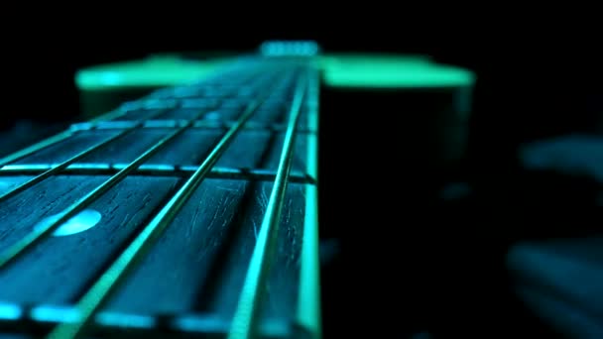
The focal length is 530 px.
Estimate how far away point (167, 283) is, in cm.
5.5
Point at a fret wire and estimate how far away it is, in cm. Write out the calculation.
Position in the image: (195, 126)
Opposite edges: (72, 126), (314, 130)
Span in the image = sqrt((314 - 72)**2 + (130 - 126)**2) = 242 px
Real span ~ 4.9 cm
Distance from the camera = focal length * real span / span in the image = 530 * 4.9 / 242 = 10.7 cm
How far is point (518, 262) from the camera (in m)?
0.157
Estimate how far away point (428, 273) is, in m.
0.159
